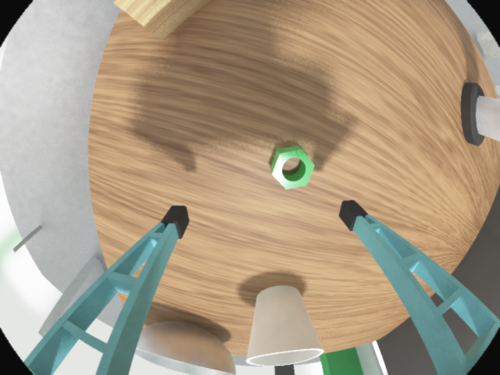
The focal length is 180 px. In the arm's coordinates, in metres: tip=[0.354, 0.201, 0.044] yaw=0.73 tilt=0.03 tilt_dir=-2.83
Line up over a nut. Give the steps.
Nut: pixel (297, 176)
Where the gripper would land: (262, 180)
Offset right in the picture ~ 0.024 m
Offset up in the picture ~ 0.006 m
Picture right, in the arm's axes = (cos(yaw), sin(yaw)) = (cos(0.73), sin(0.73)) = (0.745, 0.667)
Picture up, in the arm's axes = (-sin(yaw), cos(yaw)) = (-0.667, 0.745)
Move = offset right * picture right + offset up * picture up = 0.024 * (0.745, 0.667) + 0.006 * (-0.667, 0.745) = (0.014, 0.020) m
Goal = tip + move = (0.354, 0.201) + (0.014, 0.020) = (0.368, 0.221) m
Distance to move = sqrt(0.014**2 + 0.020**2) = 0.024 m
Lined up to begin with (within 0.02 m)? 0.024 >= 0.02, so no
